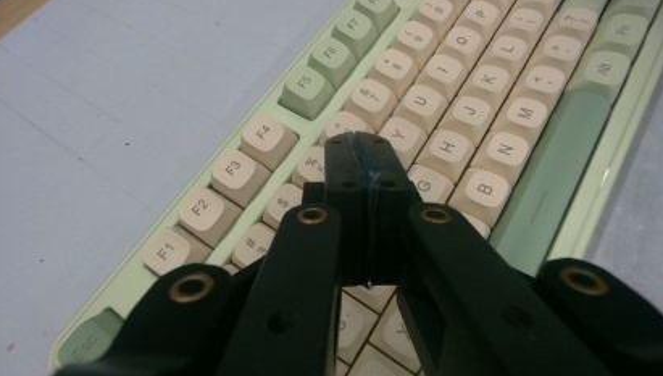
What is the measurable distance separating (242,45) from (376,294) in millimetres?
178

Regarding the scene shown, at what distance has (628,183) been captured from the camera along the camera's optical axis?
0.478 ft

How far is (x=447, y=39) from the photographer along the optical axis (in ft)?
0.505

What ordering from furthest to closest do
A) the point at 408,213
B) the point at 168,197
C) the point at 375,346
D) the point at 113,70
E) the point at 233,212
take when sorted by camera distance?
1. the point at 113,70
2. the point at 168,197
3. the point at 233,212
4. the point at 375,346
5. the point at 408,213

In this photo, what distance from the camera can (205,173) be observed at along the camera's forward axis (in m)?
0.140

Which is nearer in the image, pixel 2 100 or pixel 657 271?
pixel 657 271

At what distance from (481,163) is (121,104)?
208 millimetres

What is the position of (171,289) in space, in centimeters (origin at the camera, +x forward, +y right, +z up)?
(6.1, -2.8, -1.8)

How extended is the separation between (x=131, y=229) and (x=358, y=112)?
0.127 meters

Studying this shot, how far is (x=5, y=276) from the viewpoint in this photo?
6.89 inches

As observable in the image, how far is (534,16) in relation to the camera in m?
0.154

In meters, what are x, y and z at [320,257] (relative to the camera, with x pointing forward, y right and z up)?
(0.066, -0.002, -0.013)

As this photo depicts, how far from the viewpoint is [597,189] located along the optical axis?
12.7 cm

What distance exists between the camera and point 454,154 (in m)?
0.132

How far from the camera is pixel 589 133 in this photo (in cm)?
12.9

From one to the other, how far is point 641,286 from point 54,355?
215mm

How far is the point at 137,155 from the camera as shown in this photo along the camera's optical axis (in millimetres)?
196

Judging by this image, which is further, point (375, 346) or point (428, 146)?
point (428, 146)

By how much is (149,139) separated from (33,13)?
18.5cm

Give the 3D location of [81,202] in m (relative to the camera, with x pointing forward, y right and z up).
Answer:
(0.188, -0.134, -0.008)

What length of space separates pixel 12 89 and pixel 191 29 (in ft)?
0.418

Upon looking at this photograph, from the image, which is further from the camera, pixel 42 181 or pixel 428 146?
pixel 42 181

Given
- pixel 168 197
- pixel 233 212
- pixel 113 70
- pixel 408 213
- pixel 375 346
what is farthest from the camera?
pixel 113 70
